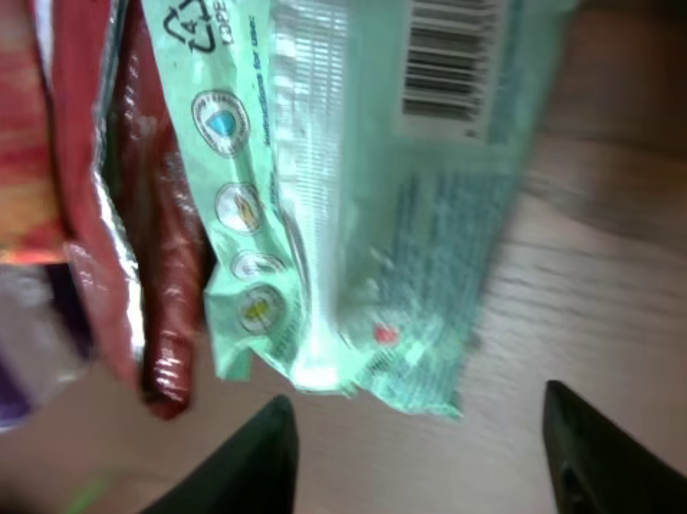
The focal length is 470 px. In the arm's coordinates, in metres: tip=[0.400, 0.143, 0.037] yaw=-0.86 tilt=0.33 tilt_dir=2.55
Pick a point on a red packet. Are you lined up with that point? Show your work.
Red packet: at (6, 223)
Going straight down, the gripper lands at: (429, 371)
Error right in the image ≈ -0.097 m
Error up in the image ≈ 0.030 m
Image right, in the arm's axes = (cos(yaw), sin(yaw)) = (cos(-0.86), sin(-0.86)) = (0.652, -0.758)
Image up, in the arm's axes = (-sin(yaw), cos(yaw)) = (0.758, 0.652)
Move = error right * image right + error up * image up = -0.097 * (0.652, -0.758) + 0.030 * (0.758, 0.652) = (-0.041, 0.093) m
Goal = tip + move = (0.400, 0.143) + (-0.041, 0.093) = (0.359, 0.236) m
Distance to move = sqrt((-0.041)^2 + 0.093^2) = 0.102 m
Lined up (within 0.02 m)? 0.102 >= 0.02, so no
